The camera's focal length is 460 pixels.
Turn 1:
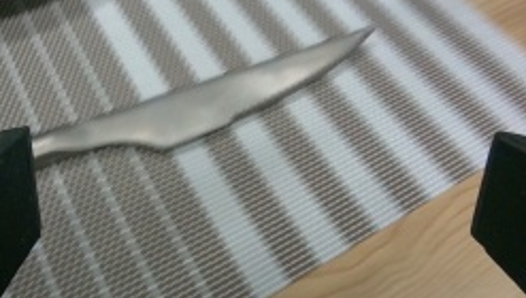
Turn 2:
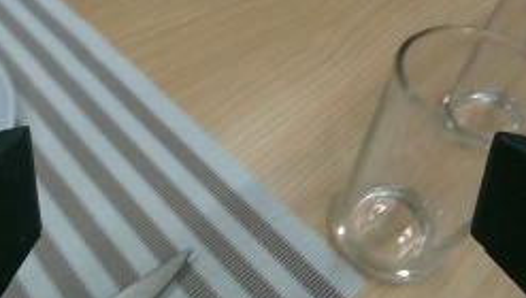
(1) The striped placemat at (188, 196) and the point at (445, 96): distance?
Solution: Roughly 0.138 meters.
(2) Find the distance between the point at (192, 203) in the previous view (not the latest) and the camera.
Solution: Roughly 0.150 meters.
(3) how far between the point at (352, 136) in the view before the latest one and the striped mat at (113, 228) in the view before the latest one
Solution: Roughly 0.089 meters.
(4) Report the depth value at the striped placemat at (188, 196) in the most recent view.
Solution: Roughly 0.255 meters.
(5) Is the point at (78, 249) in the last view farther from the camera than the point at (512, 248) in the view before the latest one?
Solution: Yes.
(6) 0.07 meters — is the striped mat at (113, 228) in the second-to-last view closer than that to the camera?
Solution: No.
